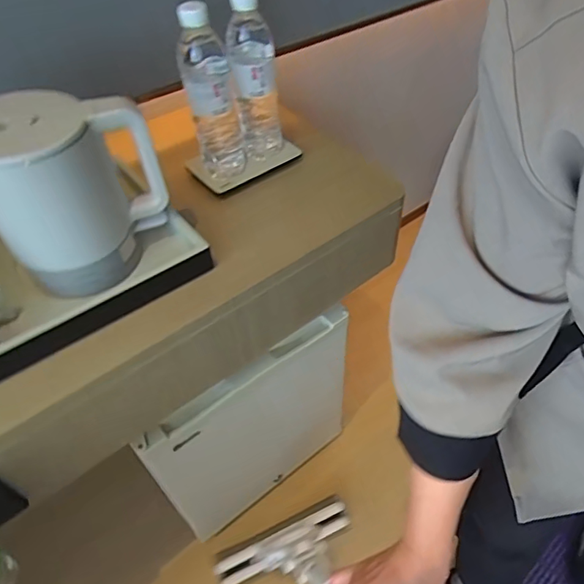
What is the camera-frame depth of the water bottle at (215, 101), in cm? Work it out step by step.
Edge pixels: (185, 1), (232, 177)
True size parallel to the image plane ≈ 24.8 cm
Size in pixels = √((232 − 185)² + (177 − 1)²) = 182 px
Focal length ≈ 490 px
Depth = focal length × true size / size in pixels = 490 × 24.8 / 182 = 66.8 cm
